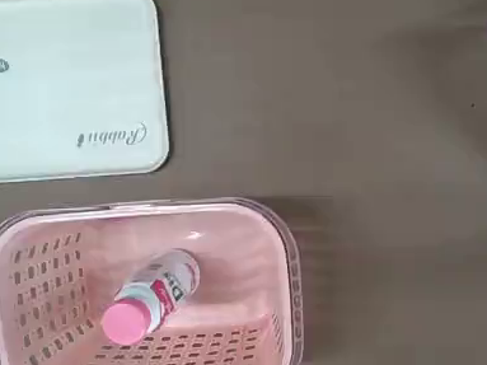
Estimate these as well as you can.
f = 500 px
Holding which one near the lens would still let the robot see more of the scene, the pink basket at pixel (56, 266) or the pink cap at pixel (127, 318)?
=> The pink cap.
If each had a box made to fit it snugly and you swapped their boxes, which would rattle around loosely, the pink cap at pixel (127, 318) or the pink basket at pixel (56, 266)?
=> The pink cap.
